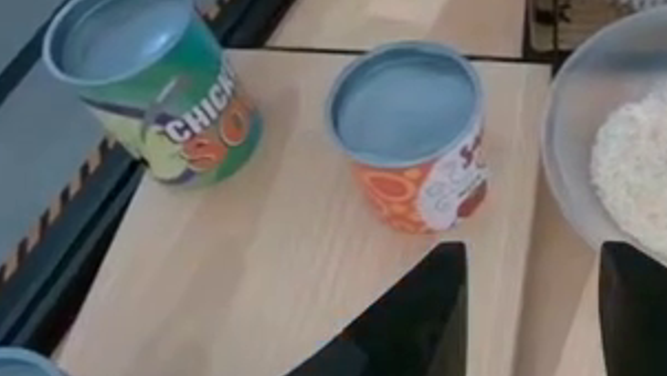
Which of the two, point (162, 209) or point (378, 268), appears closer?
point (378, 268)

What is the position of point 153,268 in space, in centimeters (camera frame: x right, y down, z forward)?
(-8.1, 3.7, 35.2)

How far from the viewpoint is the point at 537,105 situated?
0.341 meters

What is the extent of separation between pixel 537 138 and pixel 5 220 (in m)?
1.574

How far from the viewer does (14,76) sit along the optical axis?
1937 millimetres

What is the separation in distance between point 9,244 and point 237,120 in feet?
4.731

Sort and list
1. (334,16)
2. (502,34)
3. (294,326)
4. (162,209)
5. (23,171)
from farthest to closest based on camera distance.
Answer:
(23,171)
(334,16)
(502,34)
(162,209)
(294,326)

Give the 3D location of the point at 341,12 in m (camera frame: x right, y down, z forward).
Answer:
(0.006, -0.116, 0.472)

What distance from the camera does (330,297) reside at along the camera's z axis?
318 millimetres

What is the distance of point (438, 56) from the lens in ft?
0.982

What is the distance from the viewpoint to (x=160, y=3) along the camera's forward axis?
32.4 centimetres

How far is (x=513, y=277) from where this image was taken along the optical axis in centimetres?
29.8

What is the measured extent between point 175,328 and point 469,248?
133 mm

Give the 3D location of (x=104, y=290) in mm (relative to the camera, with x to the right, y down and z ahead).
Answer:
(-102, 46, 353)

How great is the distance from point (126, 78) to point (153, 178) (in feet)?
0.288

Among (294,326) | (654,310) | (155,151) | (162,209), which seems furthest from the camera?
(162,209)

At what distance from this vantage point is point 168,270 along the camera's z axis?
0.350 metres

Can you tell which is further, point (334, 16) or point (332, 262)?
point (334, 16)

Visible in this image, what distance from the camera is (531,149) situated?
1.075 feet

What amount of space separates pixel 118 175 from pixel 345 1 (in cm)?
17.9

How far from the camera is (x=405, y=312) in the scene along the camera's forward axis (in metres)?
0.080

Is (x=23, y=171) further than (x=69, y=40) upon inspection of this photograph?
Yes

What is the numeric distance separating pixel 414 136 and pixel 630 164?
12.8cm
